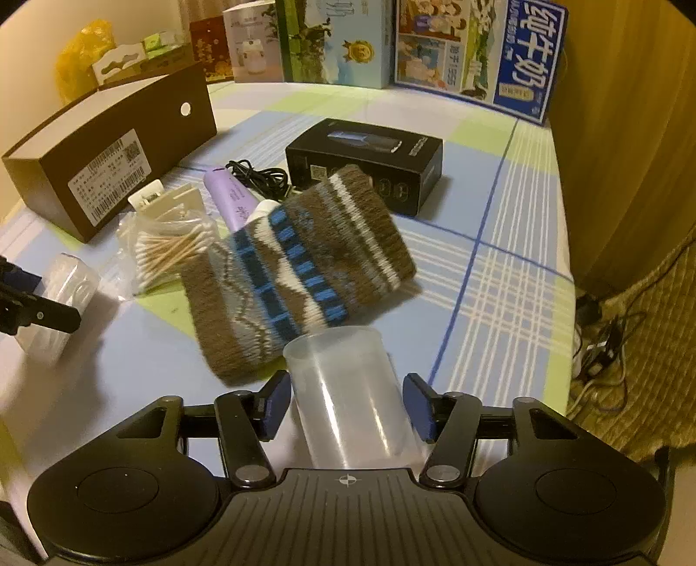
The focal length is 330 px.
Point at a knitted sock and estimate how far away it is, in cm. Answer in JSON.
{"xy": [329, 252], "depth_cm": 19.8}
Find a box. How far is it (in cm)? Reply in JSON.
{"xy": [141, 148], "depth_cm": 29.3}
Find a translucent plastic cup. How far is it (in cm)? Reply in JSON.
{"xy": [353, 417], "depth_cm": 12.6}
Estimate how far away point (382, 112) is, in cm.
41.6
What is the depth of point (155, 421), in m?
0.075
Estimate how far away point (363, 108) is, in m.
0.428
